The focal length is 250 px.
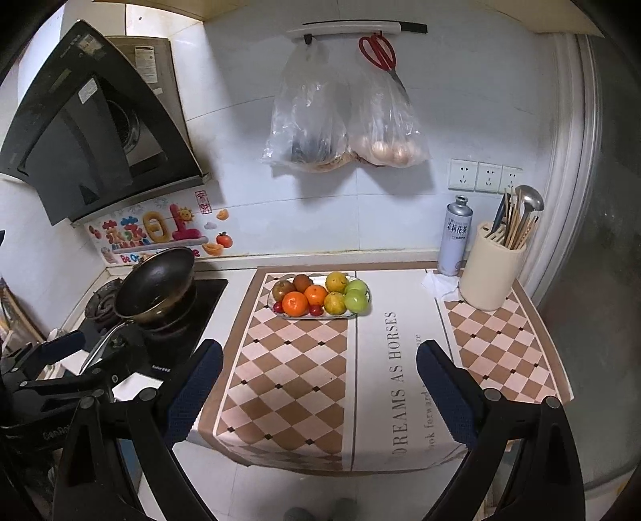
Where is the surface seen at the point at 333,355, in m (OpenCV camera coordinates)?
(0.033, 0.188, 0.542)

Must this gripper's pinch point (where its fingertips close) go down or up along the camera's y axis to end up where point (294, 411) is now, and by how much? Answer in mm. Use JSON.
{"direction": "down", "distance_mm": 244}

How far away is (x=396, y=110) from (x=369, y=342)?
0.526 m

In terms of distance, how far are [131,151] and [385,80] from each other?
2.225ft

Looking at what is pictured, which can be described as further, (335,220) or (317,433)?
(335,220)

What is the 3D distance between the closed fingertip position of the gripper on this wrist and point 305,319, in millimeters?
513

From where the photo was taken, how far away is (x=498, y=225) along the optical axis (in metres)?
0.502

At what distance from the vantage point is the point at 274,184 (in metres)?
0.648

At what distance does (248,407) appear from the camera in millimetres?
454

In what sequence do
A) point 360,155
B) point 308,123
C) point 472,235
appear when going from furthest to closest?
point 472,235 → point 360,155 → point 308,123

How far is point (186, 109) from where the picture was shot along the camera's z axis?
1.631 ft

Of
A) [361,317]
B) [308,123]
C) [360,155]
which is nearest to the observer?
[308,123]

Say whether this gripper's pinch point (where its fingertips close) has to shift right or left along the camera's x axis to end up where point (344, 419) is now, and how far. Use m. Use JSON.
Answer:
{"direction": "right", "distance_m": 0.048}

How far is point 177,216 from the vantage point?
2.401 ft

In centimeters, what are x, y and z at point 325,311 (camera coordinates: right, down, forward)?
(1.7, 10.1, 63.4)

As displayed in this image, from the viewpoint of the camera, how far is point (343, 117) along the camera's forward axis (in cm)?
47.6

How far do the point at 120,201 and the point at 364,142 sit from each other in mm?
774

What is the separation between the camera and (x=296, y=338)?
0.592m

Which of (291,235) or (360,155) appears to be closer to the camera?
(360,155)

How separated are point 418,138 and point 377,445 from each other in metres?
0.624

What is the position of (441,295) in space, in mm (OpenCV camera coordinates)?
(342, 65, 632)

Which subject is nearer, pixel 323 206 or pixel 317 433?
pixel 317 433

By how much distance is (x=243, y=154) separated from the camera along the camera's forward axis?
23.32 inches

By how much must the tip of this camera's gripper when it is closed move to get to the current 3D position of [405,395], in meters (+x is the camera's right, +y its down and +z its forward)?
(0.175, 0.215, 0.312)

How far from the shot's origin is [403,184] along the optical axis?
0.614 meters

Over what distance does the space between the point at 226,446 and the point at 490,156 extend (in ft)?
3.243

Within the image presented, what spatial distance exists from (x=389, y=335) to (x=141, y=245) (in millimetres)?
976
